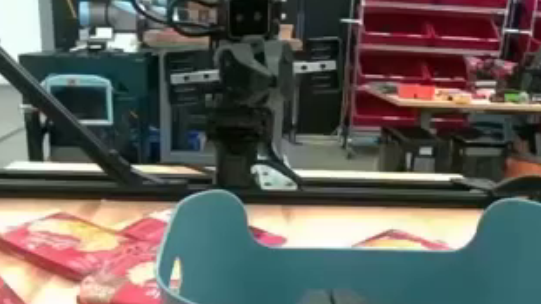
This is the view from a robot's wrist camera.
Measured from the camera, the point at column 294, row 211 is 28.8 in away.
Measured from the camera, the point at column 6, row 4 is 199.8 in away.
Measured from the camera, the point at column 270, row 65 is 22.3 in away.
